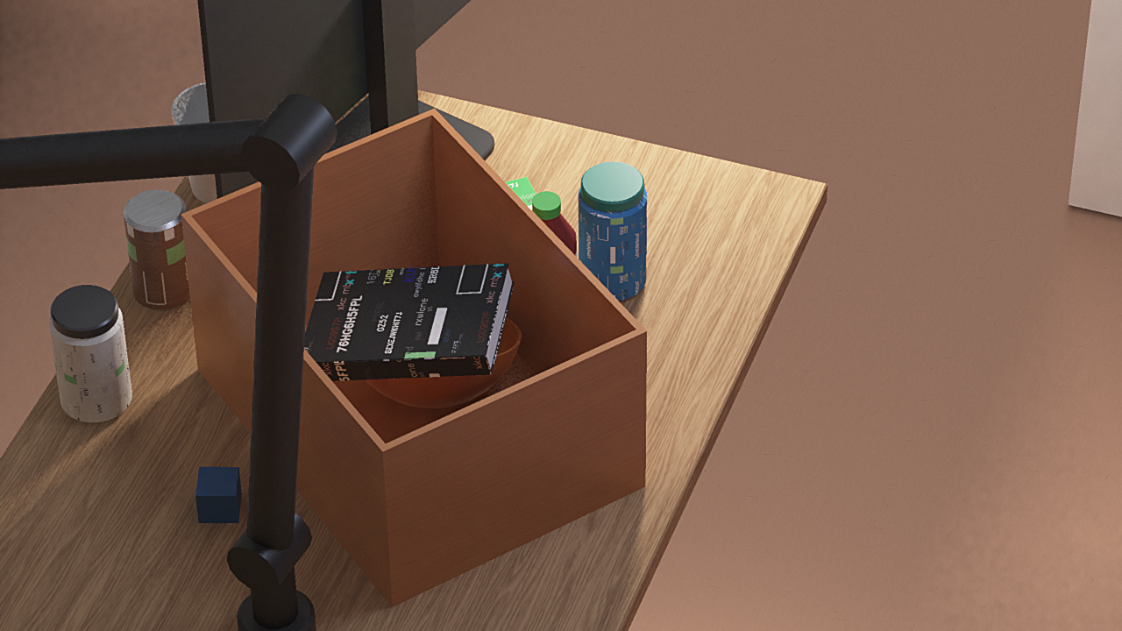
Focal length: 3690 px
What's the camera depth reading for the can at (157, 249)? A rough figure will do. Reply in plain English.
The can at (157, 249) sits about 3.9 meters away.
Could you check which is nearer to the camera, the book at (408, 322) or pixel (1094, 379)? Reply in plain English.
The book at (408, 322) sits closer.
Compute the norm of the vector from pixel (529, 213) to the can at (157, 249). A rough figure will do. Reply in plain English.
Looks like 0.4 meters.
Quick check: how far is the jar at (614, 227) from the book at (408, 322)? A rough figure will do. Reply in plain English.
I'd say 0.3 meters.
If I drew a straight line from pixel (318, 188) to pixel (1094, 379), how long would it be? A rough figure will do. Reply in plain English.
Looks like 1.6 meters.
